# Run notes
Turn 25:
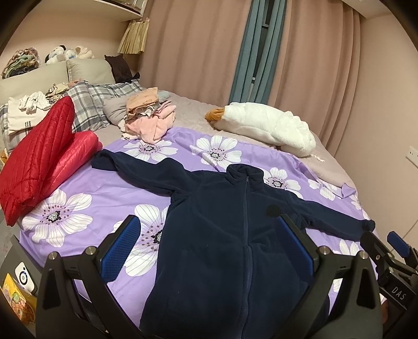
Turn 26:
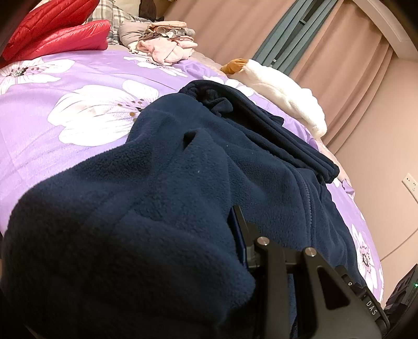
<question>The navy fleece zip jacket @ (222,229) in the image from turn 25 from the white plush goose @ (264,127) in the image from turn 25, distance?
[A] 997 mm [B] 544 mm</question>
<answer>B</answer>
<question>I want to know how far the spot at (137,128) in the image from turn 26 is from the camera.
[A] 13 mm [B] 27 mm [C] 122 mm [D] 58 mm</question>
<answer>C</answer>
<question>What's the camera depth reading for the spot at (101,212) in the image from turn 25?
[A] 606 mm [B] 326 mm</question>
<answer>B</answer>
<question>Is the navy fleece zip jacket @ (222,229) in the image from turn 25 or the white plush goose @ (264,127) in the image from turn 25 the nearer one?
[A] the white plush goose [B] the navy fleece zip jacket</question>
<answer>B</answer>
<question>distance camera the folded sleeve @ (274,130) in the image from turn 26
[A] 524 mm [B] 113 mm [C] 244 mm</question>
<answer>C</answer>
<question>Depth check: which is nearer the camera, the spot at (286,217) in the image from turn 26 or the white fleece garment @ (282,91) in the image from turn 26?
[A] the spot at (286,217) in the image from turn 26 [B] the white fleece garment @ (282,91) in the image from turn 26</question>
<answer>A</answer>
